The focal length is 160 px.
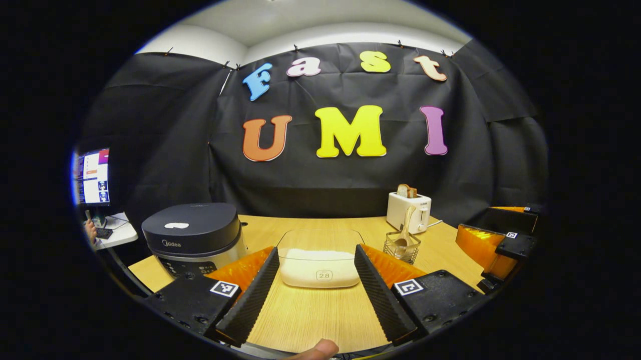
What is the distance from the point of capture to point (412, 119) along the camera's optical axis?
62.8cm

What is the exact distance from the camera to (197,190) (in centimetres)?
78.1

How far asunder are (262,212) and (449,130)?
112.9 cm

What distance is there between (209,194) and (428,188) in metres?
1.25

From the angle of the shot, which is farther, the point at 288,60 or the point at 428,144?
the point at 288,60

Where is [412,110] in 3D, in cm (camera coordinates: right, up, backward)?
(47.0, 39.7, -62.3)

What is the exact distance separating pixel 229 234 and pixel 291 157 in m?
0.59

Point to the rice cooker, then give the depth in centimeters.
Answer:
(193,237), 17.7 centimeters

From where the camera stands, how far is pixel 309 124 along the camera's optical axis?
75.7cm

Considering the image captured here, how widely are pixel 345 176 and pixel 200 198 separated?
86.7cm

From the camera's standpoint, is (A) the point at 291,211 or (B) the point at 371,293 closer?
(B) the point at 371,293

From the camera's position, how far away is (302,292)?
25.4 centimetres

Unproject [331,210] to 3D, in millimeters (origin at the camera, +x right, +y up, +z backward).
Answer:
(66, -166, -773)

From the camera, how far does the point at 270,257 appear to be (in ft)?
0.39

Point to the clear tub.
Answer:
(320, 260)

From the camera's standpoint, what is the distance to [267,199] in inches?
31.97

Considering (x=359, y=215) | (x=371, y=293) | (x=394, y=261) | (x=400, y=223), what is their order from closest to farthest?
(x=371, y=293) → (x=394, y=261) → (x=400, y=223) → (x=359, y=215)

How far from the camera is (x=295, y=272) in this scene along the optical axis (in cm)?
26.8

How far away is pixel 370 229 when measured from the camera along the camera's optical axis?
1.956 ft
